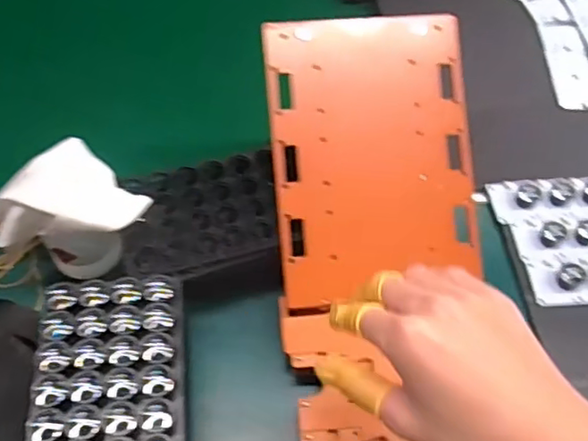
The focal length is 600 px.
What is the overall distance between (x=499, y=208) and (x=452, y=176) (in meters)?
0.112

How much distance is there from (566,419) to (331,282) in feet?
0.768

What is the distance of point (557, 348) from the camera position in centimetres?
51.2

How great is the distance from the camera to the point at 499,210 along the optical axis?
23.01 inches

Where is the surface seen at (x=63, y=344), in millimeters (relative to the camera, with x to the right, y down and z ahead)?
(-159, 86, 415)

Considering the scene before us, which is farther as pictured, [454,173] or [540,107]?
[540,107]

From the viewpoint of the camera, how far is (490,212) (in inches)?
23.02

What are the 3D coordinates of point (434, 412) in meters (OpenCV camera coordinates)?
(0.065, 0.090, 0.280)

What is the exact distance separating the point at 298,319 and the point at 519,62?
432 millimetres

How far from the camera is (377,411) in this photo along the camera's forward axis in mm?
305

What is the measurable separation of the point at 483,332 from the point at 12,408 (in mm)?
355

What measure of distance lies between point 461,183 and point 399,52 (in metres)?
0.120

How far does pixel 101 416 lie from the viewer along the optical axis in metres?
0.391

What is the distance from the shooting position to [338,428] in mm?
442

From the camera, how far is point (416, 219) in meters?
0.496

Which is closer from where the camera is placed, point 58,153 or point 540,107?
point 58,153

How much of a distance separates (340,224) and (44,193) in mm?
229

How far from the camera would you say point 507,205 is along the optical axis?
58.4cm

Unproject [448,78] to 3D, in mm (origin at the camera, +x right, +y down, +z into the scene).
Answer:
(128, -118, 504)

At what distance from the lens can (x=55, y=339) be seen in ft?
1.372
